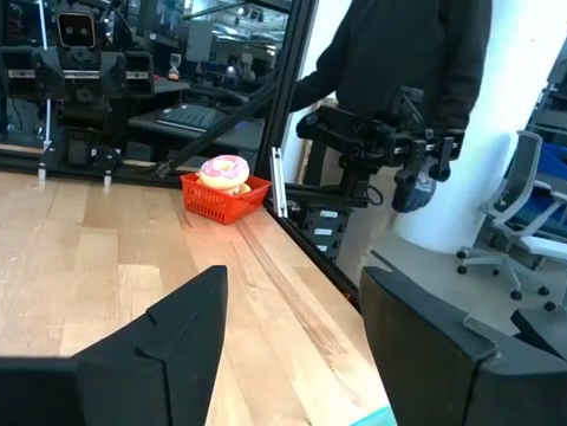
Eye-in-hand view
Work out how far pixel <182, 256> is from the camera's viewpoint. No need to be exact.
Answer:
50 cm
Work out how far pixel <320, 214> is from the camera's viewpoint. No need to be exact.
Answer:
89 cm
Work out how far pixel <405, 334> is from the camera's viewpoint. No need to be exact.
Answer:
8 cm
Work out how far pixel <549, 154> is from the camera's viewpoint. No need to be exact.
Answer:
300 cm
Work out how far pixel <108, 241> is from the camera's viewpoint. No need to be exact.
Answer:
48 cm
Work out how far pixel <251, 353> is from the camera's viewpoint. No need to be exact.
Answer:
36 cm
